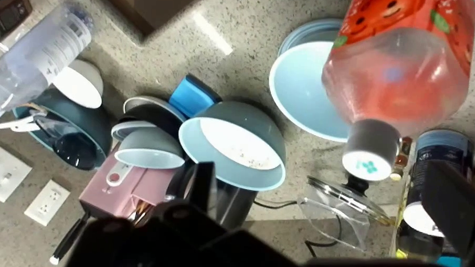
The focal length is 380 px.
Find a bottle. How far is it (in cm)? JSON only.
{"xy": [398, 50], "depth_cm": 23.5}
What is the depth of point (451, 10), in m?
0.250
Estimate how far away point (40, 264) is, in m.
1.054
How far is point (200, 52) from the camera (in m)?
0.679
